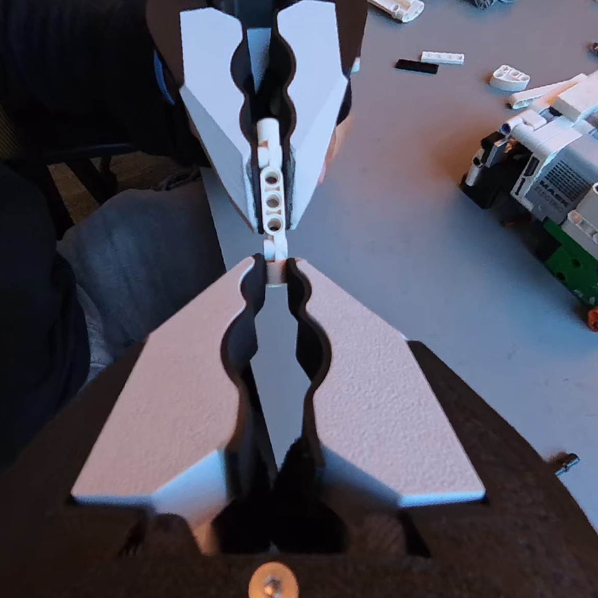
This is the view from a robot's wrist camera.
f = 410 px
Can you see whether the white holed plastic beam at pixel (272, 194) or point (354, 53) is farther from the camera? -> point (354, 53)
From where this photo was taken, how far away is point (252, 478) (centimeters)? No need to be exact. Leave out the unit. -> 21
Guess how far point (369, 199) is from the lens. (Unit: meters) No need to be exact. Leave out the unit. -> 0.29
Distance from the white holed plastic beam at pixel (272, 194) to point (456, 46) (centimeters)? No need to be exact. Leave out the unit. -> 30
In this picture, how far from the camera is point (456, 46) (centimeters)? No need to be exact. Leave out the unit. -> 34
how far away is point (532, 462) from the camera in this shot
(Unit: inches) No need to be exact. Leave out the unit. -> 3
